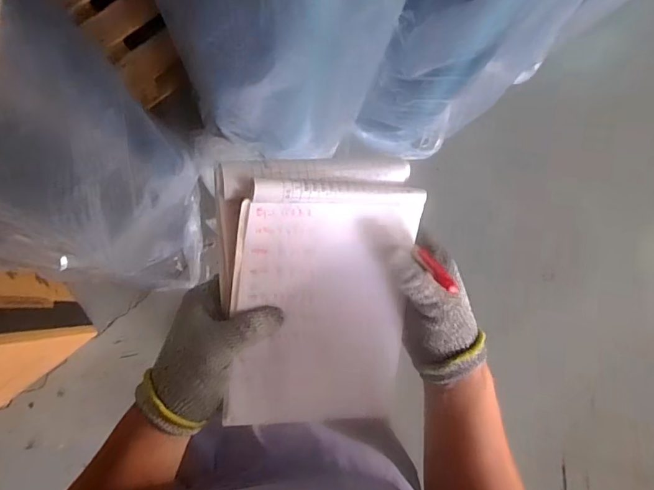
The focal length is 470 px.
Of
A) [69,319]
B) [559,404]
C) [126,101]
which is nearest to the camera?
[126,101]

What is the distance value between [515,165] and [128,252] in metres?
1.455

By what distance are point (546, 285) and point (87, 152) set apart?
152.4 cm

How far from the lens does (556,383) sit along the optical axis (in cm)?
154.7

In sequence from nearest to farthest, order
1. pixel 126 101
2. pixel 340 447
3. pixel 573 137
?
pixel 340 447
pixel 126 101
pixel 573 137

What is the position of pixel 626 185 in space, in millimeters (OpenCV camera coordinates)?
(1053, -209, 1643)

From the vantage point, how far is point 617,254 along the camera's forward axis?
161.2 cm

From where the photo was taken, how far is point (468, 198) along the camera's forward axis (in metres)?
2.015

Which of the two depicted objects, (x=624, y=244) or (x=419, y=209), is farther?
(x=624, y=244)

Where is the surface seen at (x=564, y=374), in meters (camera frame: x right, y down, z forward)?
(0.788, 0.430, 1.549)

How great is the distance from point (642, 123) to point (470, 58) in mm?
1053

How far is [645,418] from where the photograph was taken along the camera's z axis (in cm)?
149.4

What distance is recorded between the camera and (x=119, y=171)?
66.4 centimetres

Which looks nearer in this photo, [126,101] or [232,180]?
[232,180]

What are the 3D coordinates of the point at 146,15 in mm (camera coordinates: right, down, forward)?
(-482, -614, 1248)

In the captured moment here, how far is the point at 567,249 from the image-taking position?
1.645 m

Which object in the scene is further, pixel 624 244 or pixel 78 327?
pixel 624 244

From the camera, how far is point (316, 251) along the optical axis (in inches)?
13.84

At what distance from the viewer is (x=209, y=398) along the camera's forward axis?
0.341 metres

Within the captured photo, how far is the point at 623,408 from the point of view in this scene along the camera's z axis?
1.507 metres

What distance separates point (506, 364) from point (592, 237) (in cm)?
53.8

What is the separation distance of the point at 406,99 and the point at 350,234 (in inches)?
38.57

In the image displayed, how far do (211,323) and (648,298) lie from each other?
1.704 m
